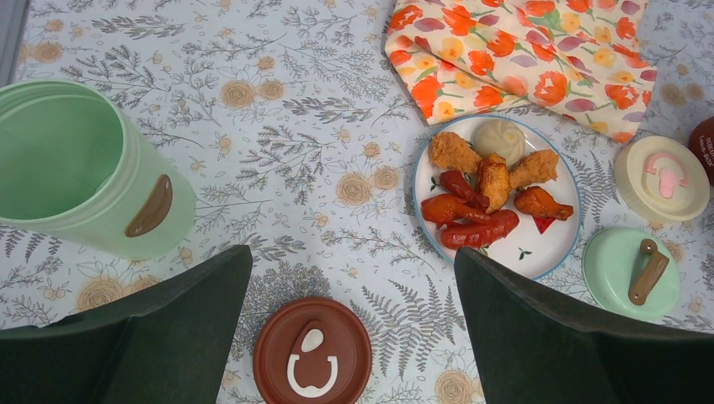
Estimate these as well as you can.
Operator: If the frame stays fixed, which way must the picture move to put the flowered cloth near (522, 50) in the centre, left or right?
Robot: left
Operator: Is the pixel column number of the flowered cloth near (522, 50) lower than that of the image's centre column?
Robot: no
